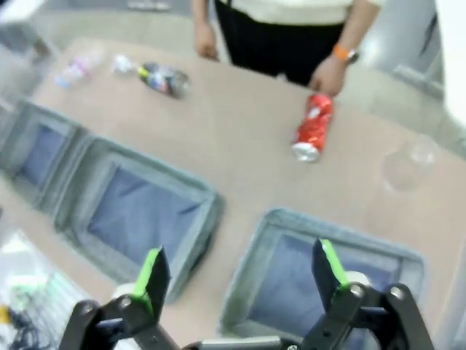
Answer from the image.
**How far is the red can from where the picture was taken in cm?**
44.4 centimeters

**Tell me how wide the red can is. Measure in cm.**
4.8 centimeters

